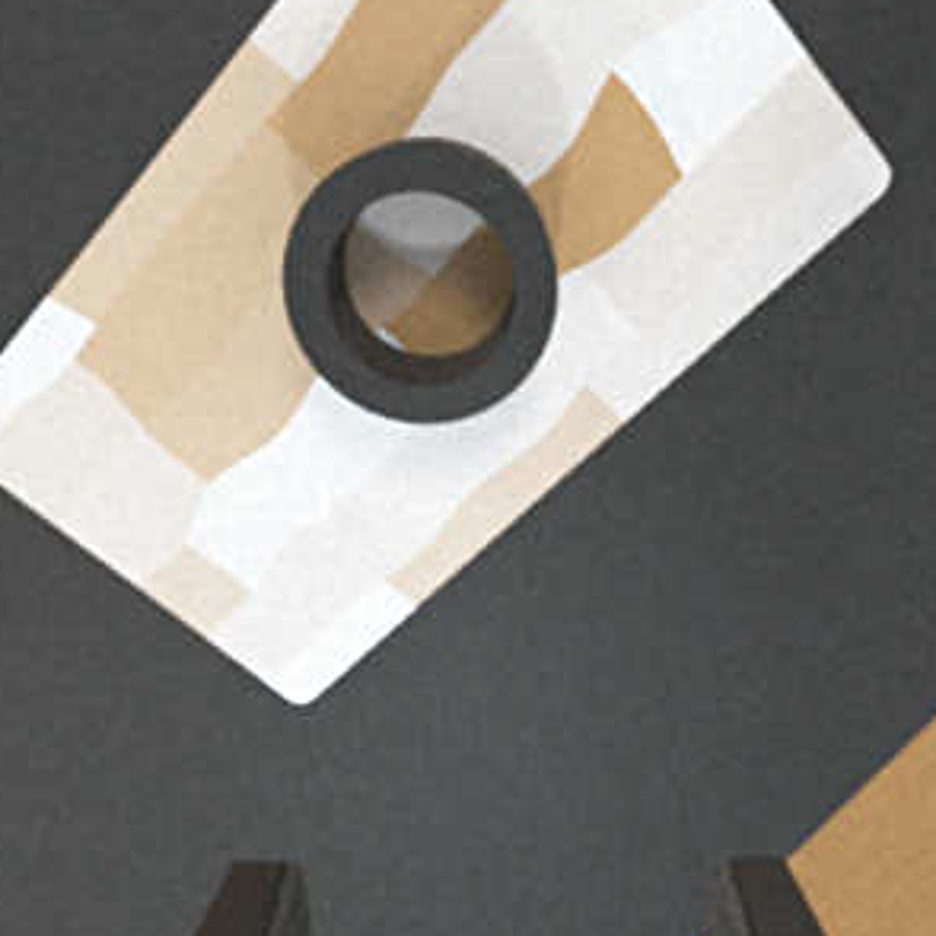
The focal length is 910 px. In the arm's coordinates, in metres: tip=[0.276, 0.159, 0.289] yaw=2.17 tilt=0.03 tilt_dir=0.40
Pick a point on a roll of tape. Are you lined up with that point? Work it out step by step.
Roll of tape: pixel (380, 361)
Spot straight below the gripper: (509, 335)
Gap right in the image ≈ -0.055 m
Gap up in the image ≈ -0.015 m
Image right, in the arm's axes = (cos(yaw), sin(yaw)) = (cos(2.17), sin(2.17)) = (-0.564, 0.826)
Image up, in the arm's axes = (-sin(yaw), cos(yaw)) = (-0.826, -0.564)
Move = gap right × image right + gap up × image up = -0.055 × (-0.564, 0.826) + (-0.015) × (-0.826, -0.564) = (0.043, -0.037) m
Goal = tip + move = (0.276, 0.159) + (0.043, -0.037) = (0.319, 0.122) m
Distance to move = √(0.043² + (-0.037)²) = 0.057 m
Lined up (within 0.02 m)? 0.057 ≥ 0.02, so no
